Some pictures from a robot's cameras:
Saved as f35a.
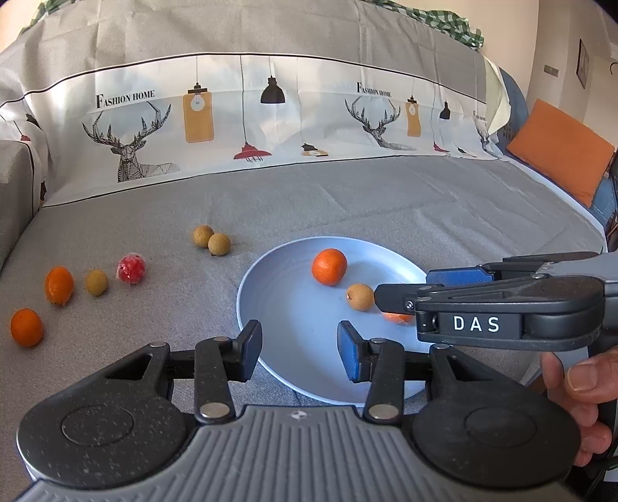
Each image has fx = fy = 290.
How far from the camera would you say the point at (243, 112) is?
22.1 inches
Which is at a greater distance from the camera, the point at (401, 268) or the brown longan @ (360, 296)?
the point at (401, 268)
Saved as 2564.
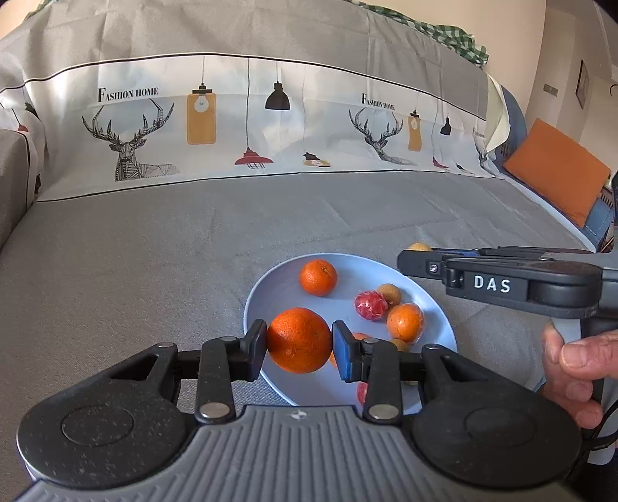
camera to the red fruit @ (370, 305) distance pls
10.6 inches
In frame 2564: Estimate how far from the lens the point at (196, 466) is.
1.6 inches
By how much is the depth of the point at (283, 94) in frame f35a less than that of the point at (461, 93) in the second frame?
9.5 inches
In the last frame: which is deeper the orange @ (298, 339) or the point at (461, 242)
the point at (461, 242)
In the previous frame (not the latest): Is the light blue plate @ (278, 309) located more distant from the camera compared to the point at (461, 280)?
yes
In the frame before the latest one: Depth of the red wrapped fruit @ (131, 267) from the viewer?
10.1 inches
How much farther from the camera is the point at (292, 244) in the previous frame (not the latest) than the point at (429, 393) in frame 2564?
9.3 inches
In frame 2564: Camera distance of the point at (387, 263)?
14.5 inches
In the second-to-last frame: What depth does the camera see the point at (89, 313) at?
9.0 inches
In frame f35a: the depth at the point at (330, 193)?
18.4 inches
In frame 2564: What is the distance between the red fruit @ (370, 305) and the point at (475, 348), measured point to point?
5.4 inches
